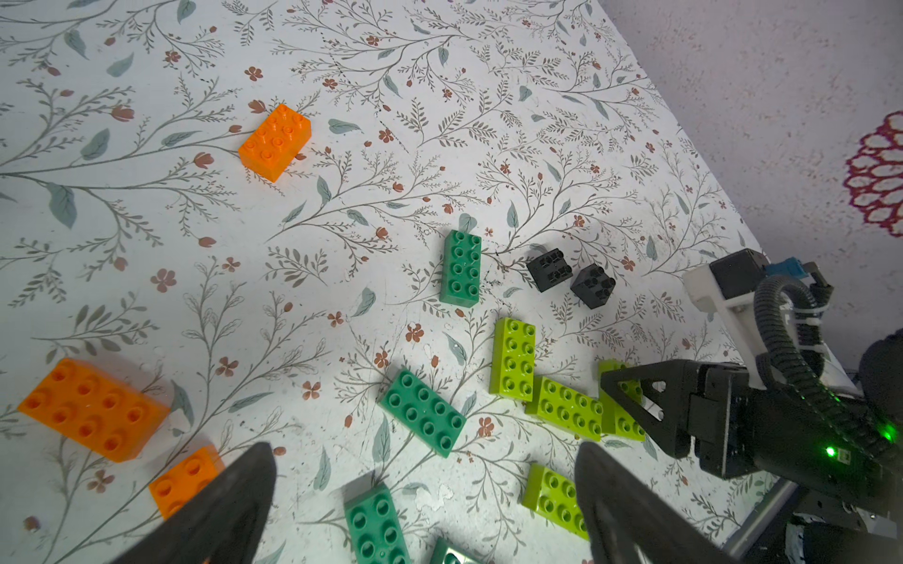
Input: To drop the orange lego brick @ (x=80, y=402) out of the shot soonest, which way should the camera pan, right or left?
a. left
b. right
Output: b
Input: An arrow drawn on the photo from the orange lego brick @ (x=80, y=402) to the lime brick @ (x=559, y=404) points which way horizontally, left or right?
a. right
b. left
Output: a
